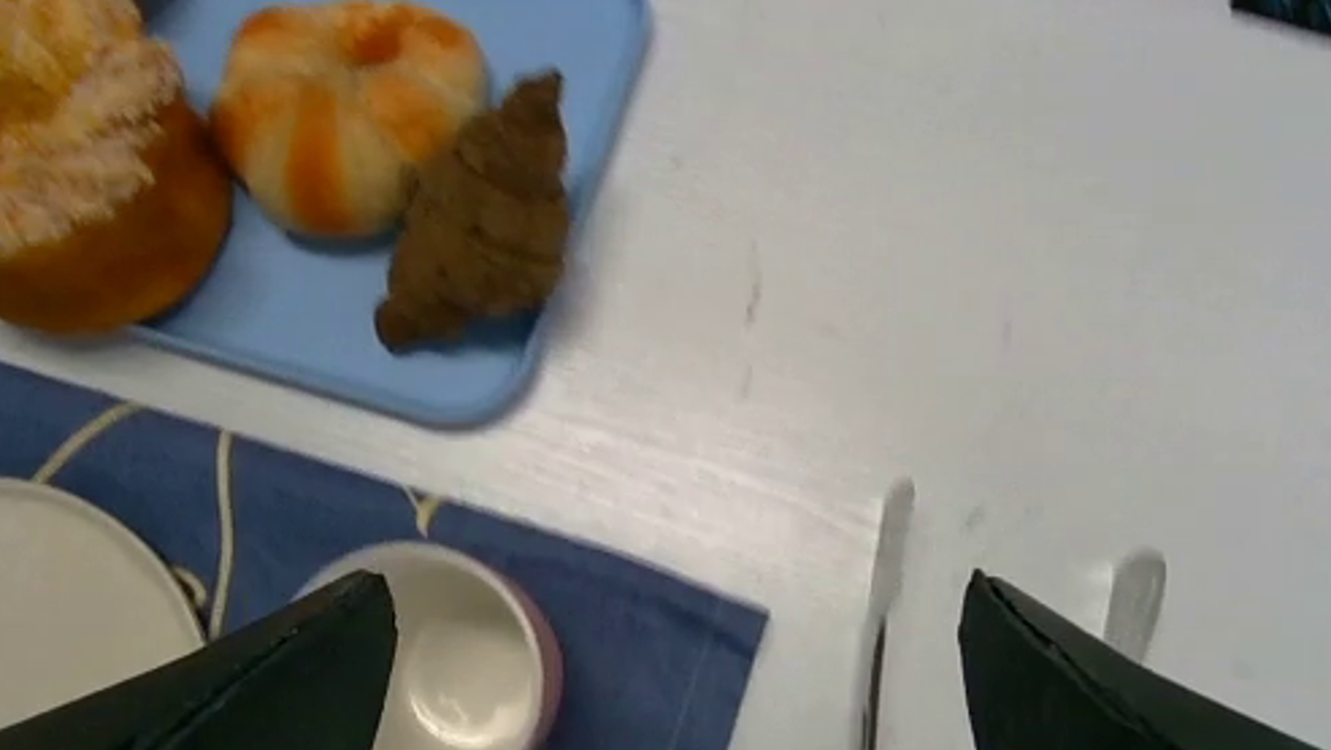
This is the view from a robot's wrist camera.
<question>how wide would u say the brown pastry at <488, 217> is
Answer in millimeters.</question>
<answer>61 millimeters</answer>
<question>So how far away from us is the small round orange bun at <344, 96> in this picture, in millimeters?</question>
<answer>404 millimeters</answer>
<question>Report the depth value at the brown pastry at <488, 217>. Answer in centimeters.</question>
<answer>37.7 centimeters</answer>
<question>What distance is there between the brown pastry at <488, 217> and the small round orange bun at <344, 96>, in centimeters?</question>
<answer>8.6 centimeters</answer>
